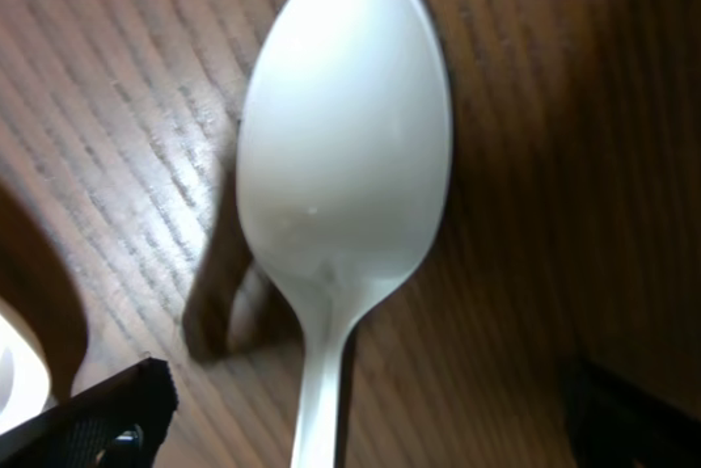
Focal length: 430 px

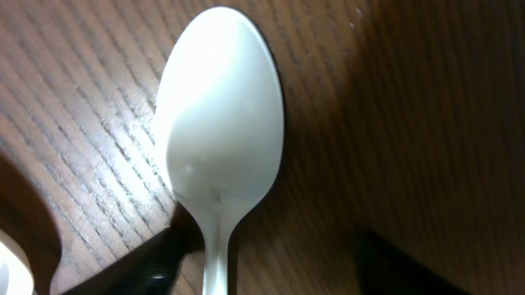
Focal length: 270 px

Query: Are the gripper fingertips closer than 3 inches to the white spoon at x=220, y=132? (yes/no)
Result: Yes.
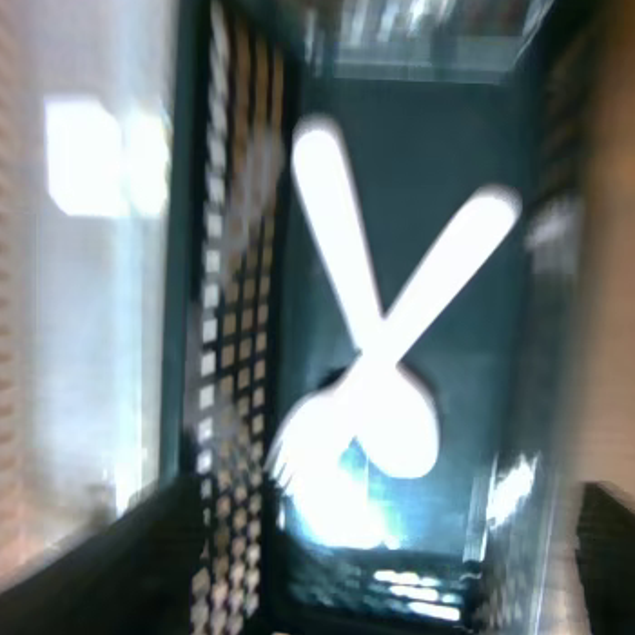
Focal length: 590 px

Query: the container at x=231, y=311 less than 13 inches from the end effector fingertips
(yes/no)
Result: Yes.
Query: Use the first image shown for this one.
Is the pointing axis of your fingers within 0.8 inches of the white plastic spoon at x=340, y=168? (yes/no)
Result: No.
